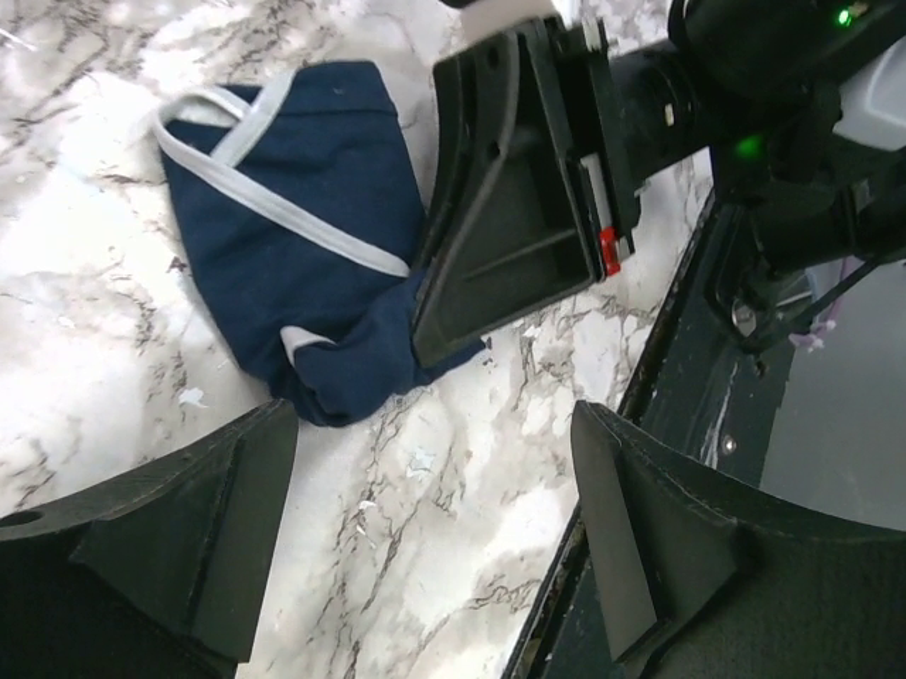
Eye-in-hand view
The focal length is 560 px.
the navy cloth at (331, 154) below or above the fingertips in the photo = above
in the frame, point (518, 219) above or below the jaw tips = above
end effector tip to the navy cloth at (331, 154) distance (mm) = 128
